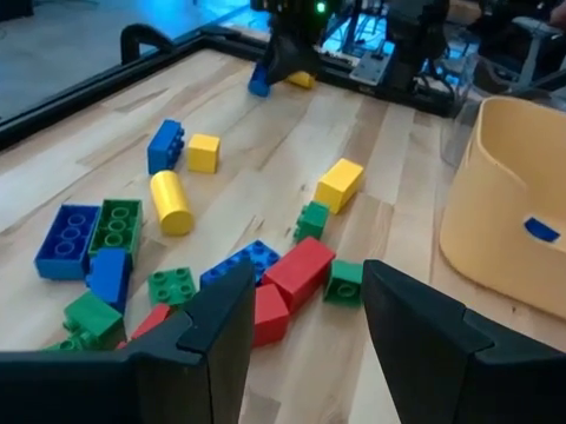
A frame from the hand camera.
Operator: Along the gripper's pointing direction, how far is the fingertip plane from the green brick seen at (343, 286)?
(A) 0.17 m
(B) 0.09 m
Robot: (A)
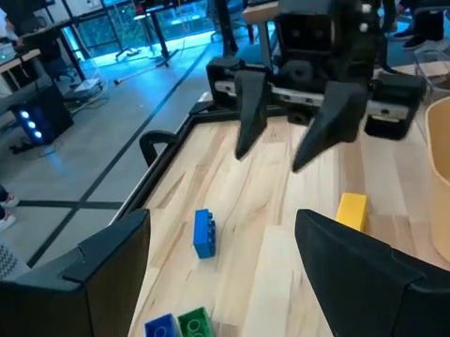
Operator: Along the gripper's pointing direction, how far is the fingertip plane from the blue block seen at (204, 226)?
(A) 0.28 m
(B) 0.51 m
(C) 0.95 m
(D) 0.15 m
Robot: (A)
